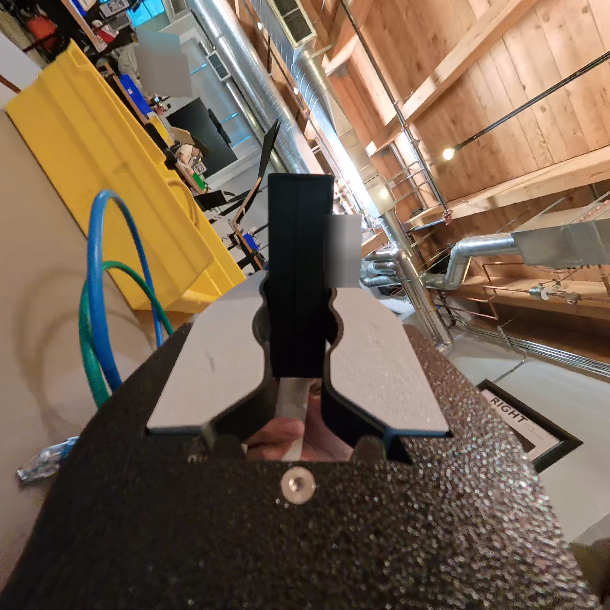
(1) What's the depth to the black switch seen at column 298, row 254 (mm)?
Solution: The camera is 106 millimetres from the black switch seen at column 298, row 254.
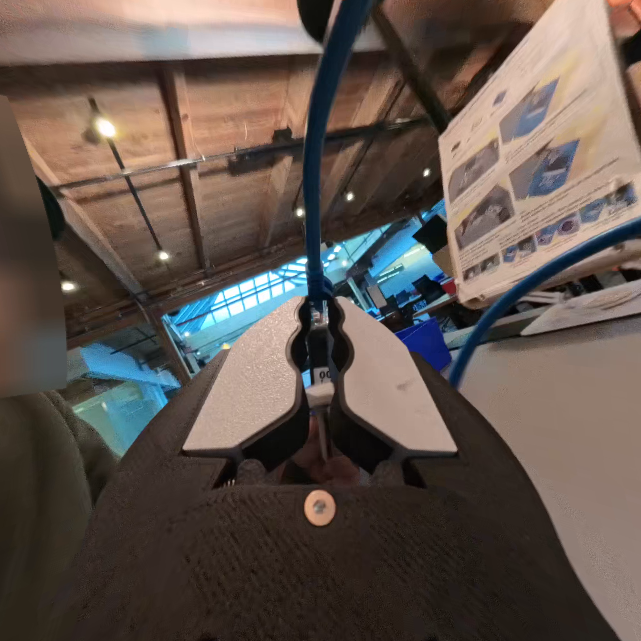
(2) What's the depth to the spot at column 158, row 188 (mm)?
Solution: The camera is 3239 millimetres from the spot at column 158, row 188.
